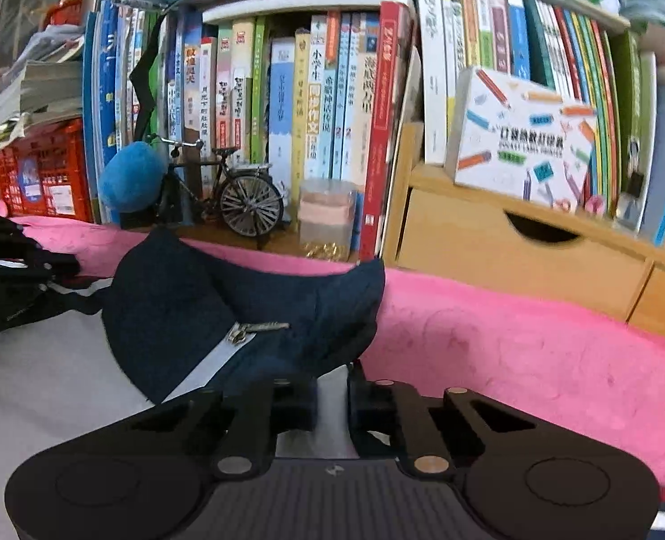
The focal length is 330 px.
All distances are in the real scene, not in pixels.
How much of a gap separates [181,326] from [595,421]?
258 millimetres

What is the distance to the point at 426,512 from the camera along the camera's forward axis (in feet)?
0.134

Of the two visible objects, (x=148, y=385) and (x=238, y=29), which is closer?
(x=148, y=385)

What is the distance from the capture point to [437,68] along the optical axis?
0.255 m

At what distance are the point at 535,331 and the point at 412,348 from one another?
0.105 m

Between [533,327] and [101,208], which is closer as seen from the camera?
[533,327]

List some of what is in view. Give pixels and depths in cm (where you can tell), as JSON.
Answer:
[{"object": "red crate", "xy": [43, 176]}, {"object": "wooden drawer box", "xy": [507, 247], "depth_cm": 23.6}, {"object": "pink blanket", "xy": [529, 350], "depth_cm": 20.2}, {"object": "clear container", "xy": [328, 212]}, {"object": "navy collar", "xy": [220, 301], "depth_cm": 19.5}, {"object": "model bicycle", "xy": [243, 194], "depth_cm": 30.3}]

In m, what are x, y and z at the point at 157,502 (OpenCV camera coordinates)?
(-0.029, 0.037, 0.039)

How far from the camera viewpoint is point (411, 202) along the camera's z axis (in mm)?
251

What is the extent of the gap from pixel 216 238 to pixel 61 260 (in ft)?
0.520

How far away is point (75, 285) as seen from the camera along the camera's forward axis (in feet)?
0.677

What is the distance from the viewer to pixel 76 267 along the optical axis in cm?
23.9

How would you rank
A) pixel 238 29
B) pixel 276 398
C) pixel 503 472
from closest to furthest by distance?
pixel 503 472 < pixel 276 398 < pixel 238 29

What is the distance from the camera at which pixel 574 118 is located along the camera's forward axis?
0.189 meters

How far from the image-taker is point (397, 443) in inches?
2.53

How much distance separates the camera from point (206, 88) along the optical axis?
0.924 ft

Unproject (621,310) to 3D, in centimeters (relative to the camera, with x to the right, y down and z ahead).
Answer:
(26.4, 3.3, 22.0)

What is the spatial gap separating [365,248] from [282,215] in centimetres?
8.6
